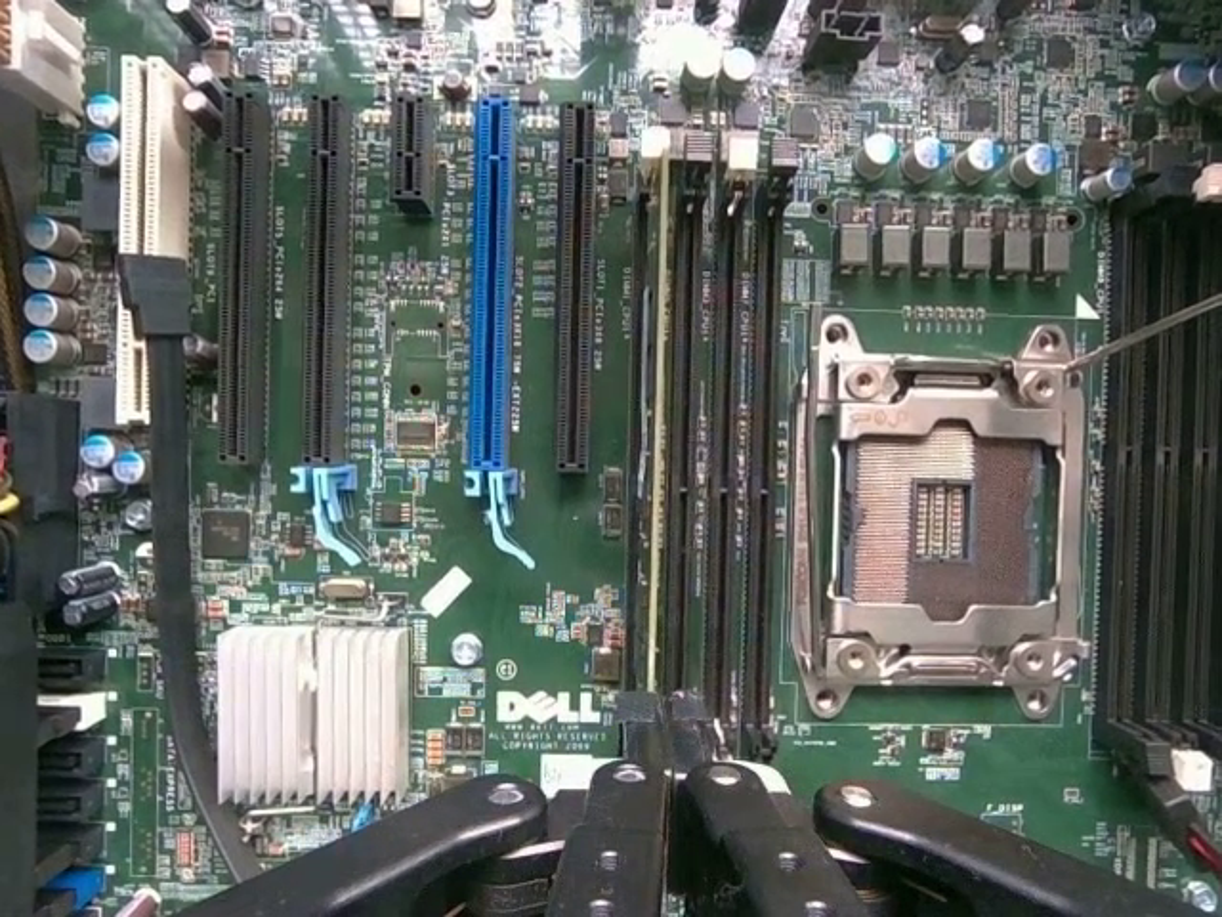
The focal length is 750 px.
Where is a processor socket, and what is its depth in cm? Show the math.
Location: (936, 539)
Edge pixels: (937, 684), (940, 359)
Apparent span = √((940 − 937)² + (684 − 359)²) = 325 px
Physical span ≈ 8.3 cm
Depth = focal length × physical span ÷ apparent span = 750 × 8.3 ÷ 325 = 19.2 cm
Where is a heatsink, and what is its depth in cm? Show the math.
Location: (312, 702)
Edge pixels: (218, 715), (407, 715)
Apparent span = 407 − 218 = 189 px
Physical span ≈ 4.5 cm
Depth = focal length × physical span ÷ apparent span = 750 × 4.5 ÷ 189 = 17.9 cm
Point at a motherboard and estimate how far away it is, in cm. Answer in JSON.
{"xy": [634, 348], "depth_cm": 18.9}
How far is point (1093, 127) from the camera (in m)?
0.195
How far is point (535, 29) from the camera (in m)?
0.190
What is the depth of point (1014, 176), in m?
0.192
